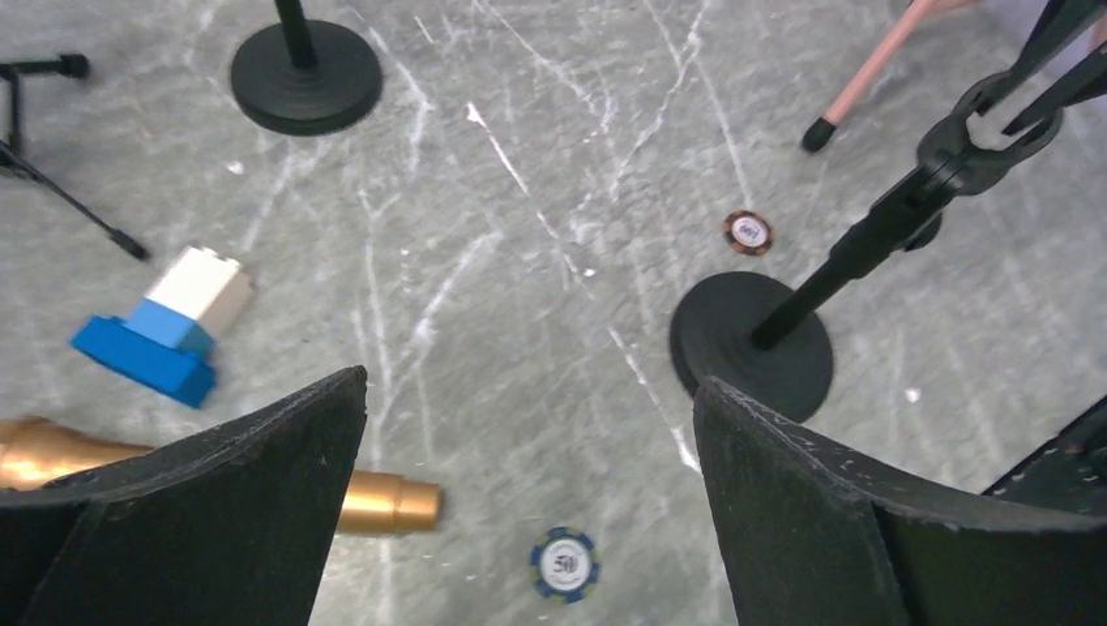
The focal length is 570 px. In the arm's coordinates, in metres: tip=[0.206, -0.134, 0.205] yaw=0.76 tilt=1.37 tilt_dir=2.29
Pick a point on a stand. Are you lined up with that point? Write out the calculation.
Stand: at (306, 68)
Going straight down, the gripper lands at: (481, 503)
Offset right in the picture ~ -0.152 m
Offset up in the picture ~ 0.302 m
Picture right, in the arm's axes = (cos(yaw), sin(yaw)) = (cos(0.76), sin(0.76)) = (0.725, 0.689)
Picture up, in the arm's axes = (-sin(yaw), cos(yaw)) = (-0.689, 0.725)
Move = offset right * picture right + offset up * picture up = -0.152 * (0.725, 0.689) + 0.302 * (-0.689, 0.725) = (-0.318, 0.114) m
Target = tip + move = (0.206, -0.134) + (-0.318, 0.114) = (-0.112, -0.020) m
Length of the move = sqrt((-0.318)**2 + 0.114**2) = 0.338 m
Lined up (within 0.02 m)? 0.338 >= 0.02, so no
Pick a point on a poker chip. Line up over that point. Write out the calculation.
Poker chip: at (563, 553)
Going straight down, the gripper lands at: (481, 503)
Offset right in the picture ~ 0.047 m
Offset up in the picture ~ -0.026 m
Picture right, in the arm's axes = (cos(yaw), sin(yaw)) = (cos(0.76), sin(0.76)) = (0.725, 0.689)
Picture up, in the arm's axes = (-sin(yaw), cos(yaw)) = (-0.689, 0.725)
Move = offset right * picture right + offset up * picture up = 0.047 * (0.725, 0.689) + (-0.026) * (-0.689, 0.725) = (0.052, 0.014) m
Target = tip + move = (0.206, -0.134) + (0.052, 0.014) = (0.258, -0.120) m
Length of the move = sqrt(0.052**2 + 0.014**2) = 0.054 m
Lined up to begin with (within 0.02 m)? 0.054 >= 0.02, so no
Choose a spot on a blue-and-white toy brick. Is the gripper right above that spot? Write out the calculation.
Blue-and-white toy brick: at (152, 346)
Going straight down, the gripper lands at: (481, 503)
Offset right in the picture ~ -0.184 m
Offset up in the picture ~ 0.070 m
Picture right, in the arm's axes = (cos(yaw), sin(yaw)) = (cos(0.76), sin(0.76)) = (0.725, 0.689)
Picture up, in the arm's axes = (-sin(yaw), cos(yaw)) = (-0.689, 0.725)
Move = offset right * picture right + offset up * picture up = -0.184 * (0.725, 0.689) + 0.070 * (-0.689, 0.725) = (-0.182, -0.076) m
Target = tip + move = (0.206, -0.134) + (-0.182, -0.076) = (0.024, -0.210) m
Length of the move = sqrt((-0.182)**2 + (-0.076)**2) = 0.197 m
Lined up (within 0.02 m)? 0.197 >= 0.02, so no
